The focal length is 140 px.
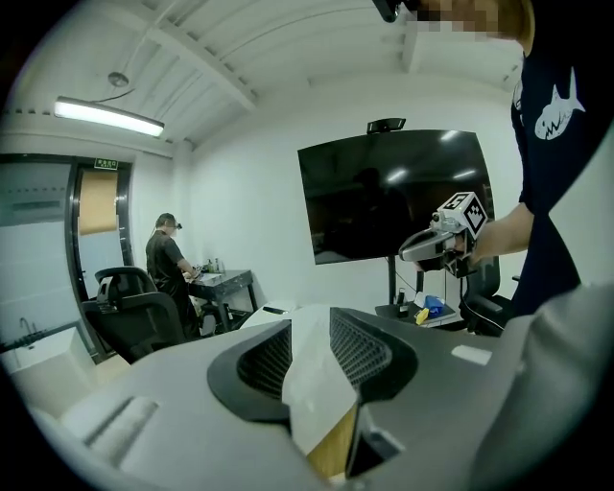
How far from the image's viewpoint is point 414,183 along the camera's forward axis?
637 millimetres

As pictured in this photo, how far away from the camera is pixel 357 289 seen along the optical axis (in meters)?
1.22

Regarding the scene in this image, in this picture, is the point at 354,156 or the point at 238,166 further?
the point at 238,166

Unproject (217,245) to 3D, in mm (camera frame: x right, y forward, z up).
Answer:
(-1167, 1678, -51)

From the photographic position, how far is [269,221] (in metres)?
1.41

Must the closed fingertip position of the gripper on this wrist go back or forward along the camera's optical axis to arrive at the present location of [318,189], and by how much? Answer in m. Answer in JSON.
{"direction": "forward", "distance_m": 0.679}

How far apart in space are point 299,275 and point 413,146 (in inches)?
52.26

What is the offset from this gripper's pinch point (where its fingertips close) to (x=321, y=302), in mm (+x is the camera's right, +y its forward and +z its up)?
(123, 1227, -545)

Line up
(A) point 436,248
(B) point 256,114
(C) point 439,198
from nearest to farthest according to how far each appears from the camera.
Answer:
(A) point 436,248 → (C) point 439,198 → (B) point 256,114

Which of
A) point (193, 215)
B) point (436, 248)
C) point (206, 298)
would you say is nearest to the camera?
point (436, 248)

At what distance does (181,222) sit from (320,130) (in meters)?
2.13

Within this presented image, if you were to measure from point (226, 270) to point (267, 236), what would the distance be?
74.5 centimetres

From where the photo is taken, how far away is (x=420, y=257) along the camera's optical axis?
8.75 inches

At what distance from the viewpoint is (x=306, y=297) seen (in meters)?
1.38

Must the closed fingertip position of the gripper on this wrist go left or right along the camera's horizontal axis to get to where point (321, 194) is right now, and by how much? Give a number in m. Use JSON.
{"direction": "right", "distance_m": 0.068}

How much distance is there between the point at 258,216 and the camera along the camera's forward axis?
1.44m

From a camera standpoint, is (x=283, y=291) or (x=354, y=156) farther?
(x=283, y=291)

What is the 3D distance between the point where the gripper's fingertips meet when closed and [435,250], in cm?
24.2

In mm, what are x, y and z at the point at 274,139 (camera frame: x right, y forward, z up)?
(-348, 1304, 1058)

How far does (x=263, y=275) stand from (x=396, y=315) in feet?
4.19

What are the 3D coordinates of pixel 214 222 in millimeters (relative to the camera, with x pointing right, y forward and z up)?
(-1202, 1656, 244)

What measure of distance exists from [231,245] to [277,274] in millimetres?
677

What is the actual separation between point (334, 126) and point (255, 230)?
1.29 metres

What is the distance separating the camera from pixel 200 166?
1.68m

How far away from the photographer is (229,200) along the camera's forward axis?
154.5cm

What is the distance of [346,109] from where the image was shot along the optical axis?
1.06m
